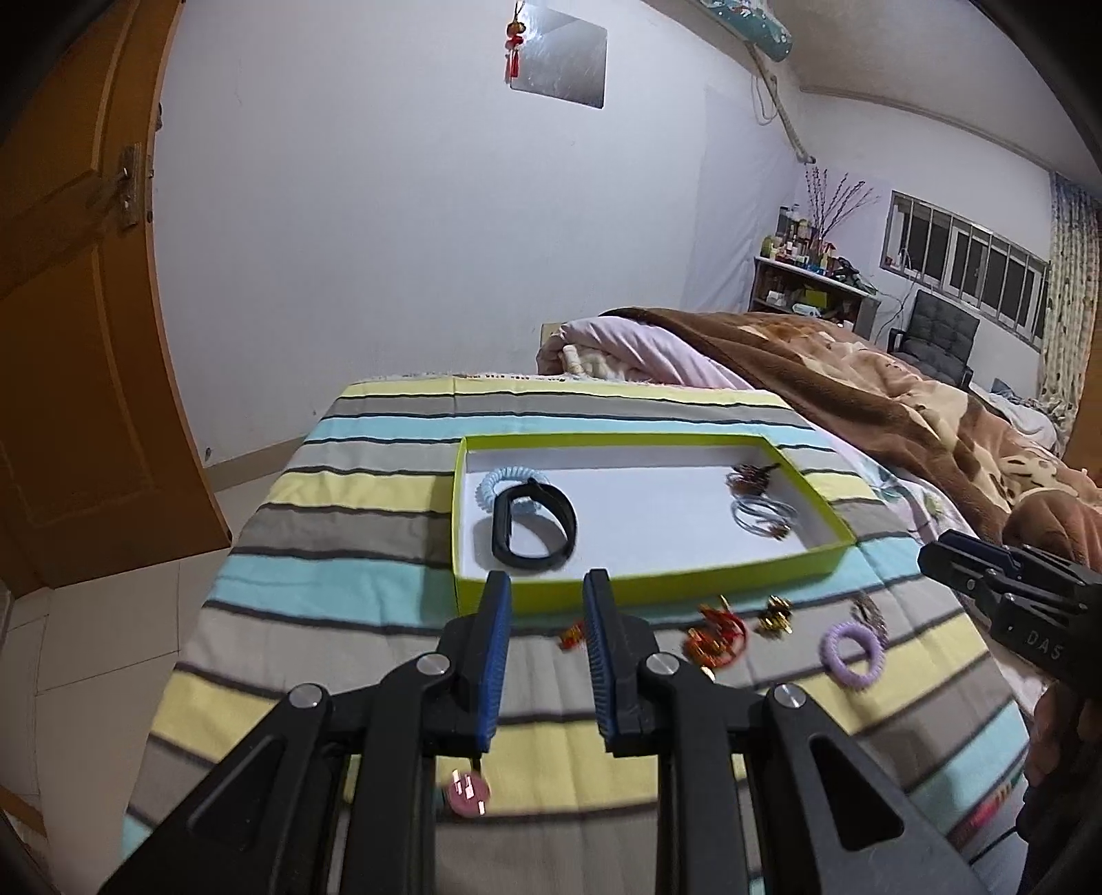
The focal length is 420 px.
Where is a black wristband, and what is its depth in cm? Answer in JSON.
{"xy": [545, 495], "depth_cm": 28.4}
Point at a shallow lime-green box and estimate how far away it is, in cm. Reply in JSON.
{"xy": [652, 501], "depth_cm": 32.4}
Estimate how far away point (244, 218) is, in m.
0.78
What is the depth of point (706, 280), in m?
1.87
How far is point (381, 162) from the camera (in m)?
0.90
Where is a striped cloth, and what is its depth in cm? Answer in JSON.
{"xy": [335, 582], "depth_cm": 23.3}
